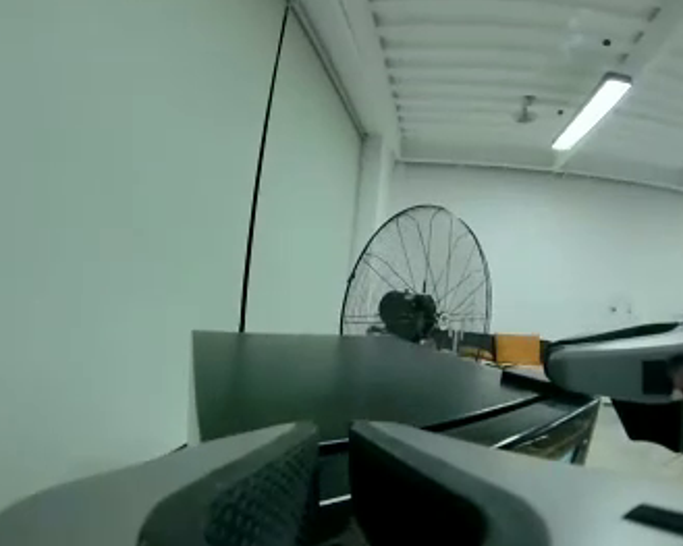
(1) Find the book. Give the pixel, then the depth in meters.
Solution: I don't see the book anywhere in the frame.
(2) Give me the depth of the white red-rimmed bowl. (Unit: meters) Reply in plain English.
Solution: No white red-rimmed bowl in view, so I can't say.
(3) How long would a straight line from the spot at x=594, y=289 to the floor fan at pixel x=414, y=304 be? (Unit: meters) Reply in plain English.
Solution: A straight line from the spot at x=594, y=289 to the floor fan at pixel x=414, y=304 would be 3.26 m long.
